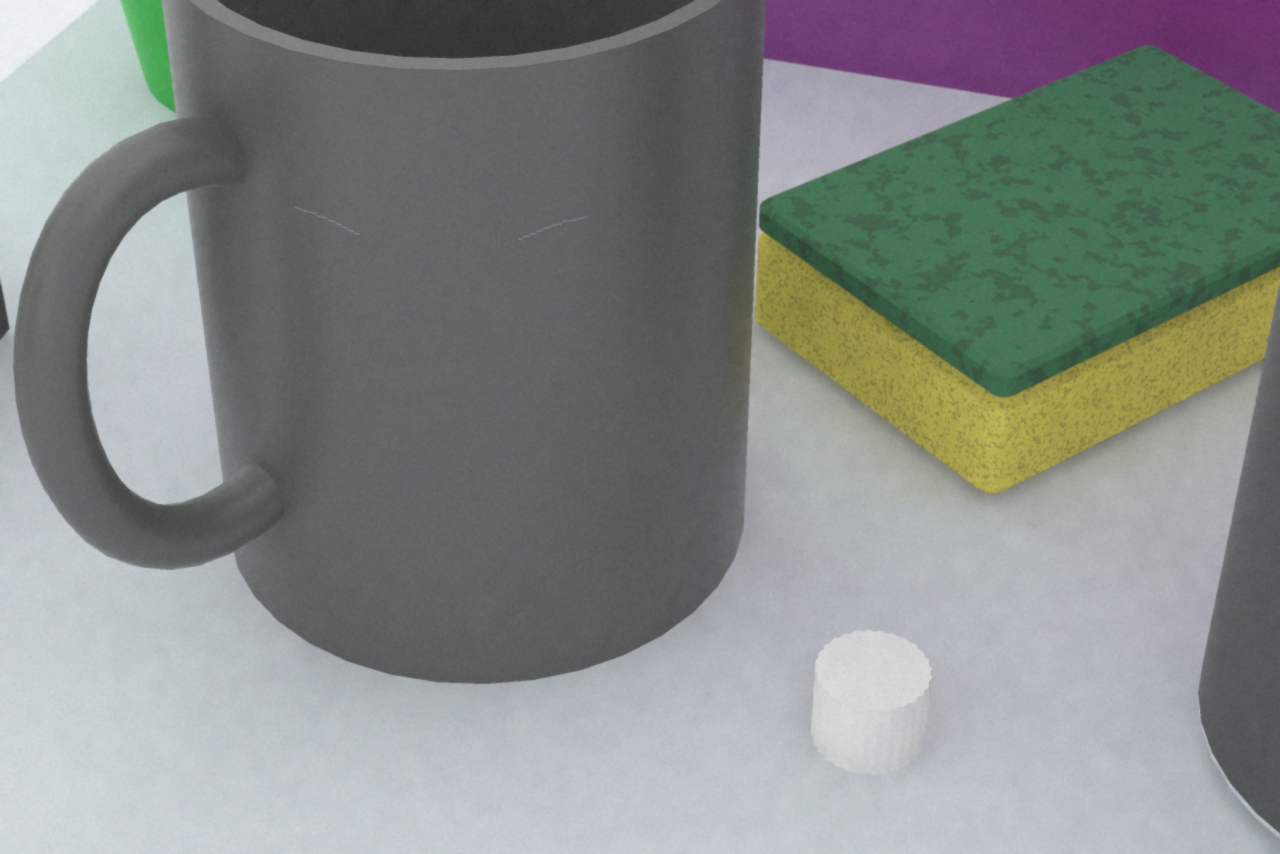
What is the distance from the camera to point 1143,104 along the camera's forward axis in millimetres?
469

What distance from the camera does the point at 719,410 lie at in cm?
37.5

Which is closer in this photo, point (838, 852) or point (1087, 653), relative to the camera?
point (838, 852)

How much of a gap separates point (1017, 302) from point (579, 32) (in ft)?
0.287

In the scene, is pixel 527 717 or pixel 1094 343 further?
pixel 1094 343

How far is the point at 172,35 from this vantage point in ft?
1.117

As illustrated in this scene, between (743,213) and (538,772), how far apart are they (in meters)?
0.089

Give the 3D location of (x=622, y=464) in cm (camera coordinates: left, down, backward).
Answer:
(0.3, 0.6, -36.2)

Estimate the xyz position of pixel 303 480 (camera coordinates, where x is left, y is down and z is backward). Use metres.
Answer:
(0.051, 0.008, -0.366)

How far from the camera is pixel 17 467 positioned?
422mm

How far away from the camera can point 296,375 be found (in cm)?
35.3

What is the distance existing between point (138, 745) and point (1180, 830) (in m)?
0.156

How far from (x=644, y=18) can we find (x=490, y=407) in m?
0.081

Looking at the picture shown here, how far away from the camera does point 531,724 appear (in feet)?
1.225

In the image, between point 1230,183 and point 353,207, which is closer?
point 353,207

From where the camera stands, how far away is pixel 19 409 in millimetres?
335

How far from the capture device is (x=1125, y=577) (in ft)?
1.317
